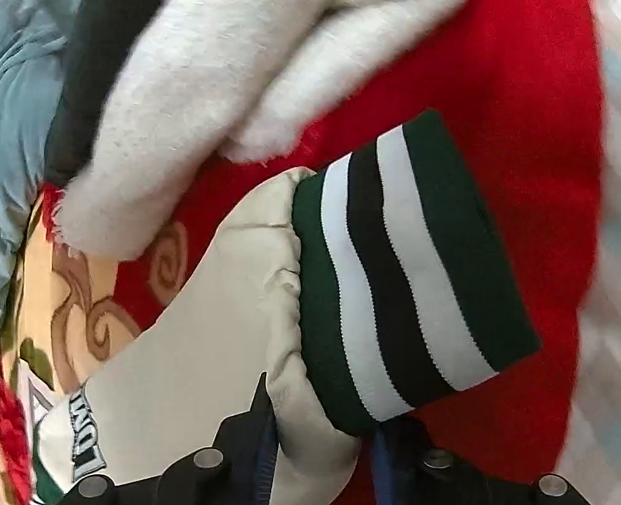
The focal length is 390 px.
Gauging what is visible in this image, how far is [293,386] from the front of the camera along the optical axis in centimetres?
9.7

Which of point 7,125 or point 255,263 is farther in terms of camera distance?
point 7,125

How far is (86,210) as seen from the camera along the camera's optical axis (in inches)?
9.40

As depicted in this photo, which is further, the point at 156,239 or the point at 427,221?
the point at 156,239

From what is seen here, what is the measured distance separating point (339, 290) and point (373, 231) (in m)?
0.017

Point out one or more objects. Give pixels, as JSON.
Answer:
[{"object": "red floral blanket", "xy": [512, 79]}]

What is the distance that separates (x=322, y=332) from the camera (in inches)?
3.81

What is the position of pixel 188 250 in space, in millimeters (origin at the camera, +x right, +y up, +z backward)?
(-76, 2, -234)

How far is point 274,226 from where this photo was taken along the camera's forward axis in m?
0.117

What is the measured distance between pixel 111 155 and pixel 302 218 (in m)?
0.155

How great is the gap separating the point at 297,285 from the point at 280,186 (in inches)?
1.38

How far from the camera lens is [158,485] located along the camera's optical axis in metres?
0.065

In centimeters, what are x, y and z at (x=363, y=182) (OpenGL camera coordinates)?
(1.3, 1.7, -9.3)

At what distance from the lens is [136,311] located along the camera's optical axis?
27.0cm

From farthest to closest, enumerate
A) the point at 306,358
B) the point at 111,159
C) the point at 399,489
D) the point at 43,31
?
the point at 43,31
the point at 111,159
the point at 306,358
the point at 399,489

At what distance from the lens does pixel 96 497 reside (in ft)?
0.193

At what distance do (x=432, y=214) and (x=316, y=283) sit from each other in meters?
0.038

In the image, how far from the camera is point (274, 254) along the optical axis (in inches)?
4.49
